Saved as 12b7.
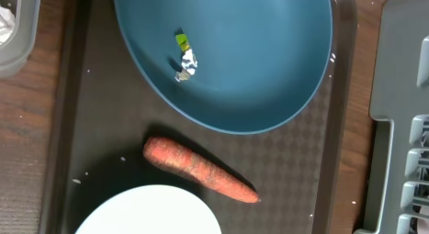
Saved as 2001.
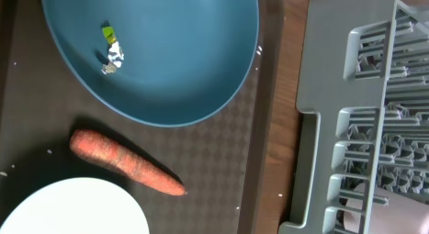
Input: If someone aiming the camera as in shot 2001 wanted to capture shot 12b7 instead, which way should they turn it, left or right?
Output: Left.
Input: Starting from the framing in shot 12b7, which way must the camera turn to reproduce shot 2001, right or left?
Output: Right.
